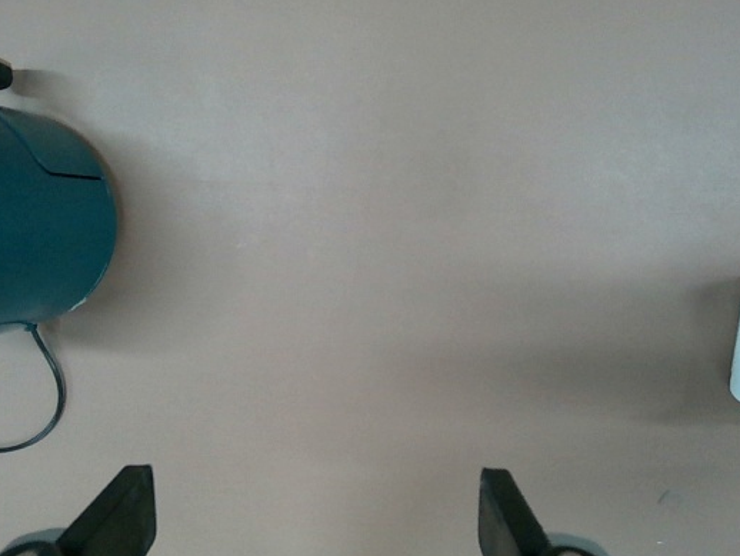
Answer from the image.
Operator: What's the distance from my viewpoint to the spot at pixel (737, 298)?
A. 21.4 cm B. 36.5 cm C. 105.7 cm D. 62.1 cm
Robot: D.
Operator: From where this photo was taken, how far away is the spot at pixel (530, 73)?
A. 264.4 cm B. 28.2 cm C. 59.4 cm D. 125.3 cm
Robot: C.
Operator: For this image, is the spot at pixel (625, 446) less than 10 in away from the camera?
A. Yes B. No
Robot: B.
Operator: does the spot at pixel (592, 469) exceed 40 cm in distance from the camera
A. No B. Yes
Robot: B.
